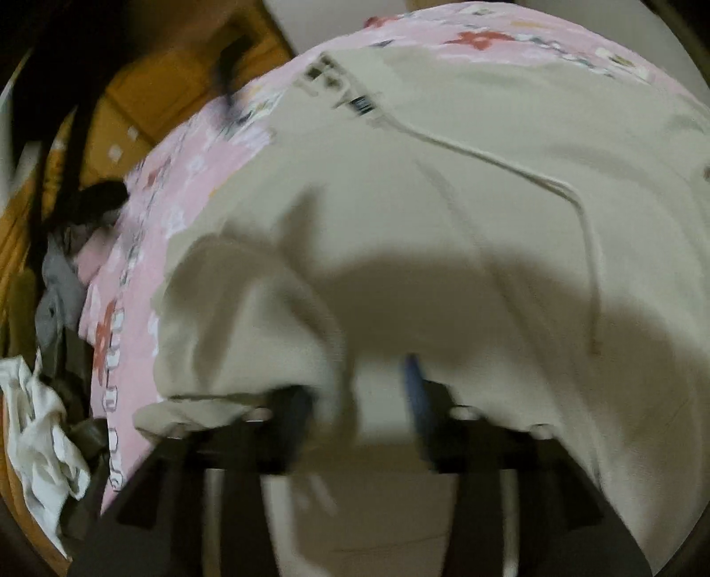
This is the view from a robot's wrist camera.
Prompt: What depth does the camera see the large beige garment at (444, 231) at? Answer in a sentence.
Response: Looking through the camera, the large beige garment at (444, 231) is about 16.3 centimetres away.

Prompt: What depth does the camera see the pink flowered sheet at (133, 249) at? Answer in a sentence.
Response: Looking through the camera, the pink flowered sheet at (133, 249) is about 40.1 centimetres away.

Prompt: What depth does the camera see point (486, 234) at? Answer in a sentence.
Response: Looking through the camera, point (486, 234) is about 15.0 centimetres away.

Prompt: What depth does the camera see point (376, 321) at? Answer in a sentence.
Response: Looking through the camera, point (376, 321) is about 15.6 centimetres away.

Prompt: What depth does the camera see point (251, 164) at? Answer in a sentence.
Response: Looking through the camera, point (251, 164) is about 30.8 centimetres away.

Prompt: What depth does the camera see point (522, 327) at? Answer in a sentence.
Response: Looking through the camera, point (522, 327) is about 12.2 centimetres away.

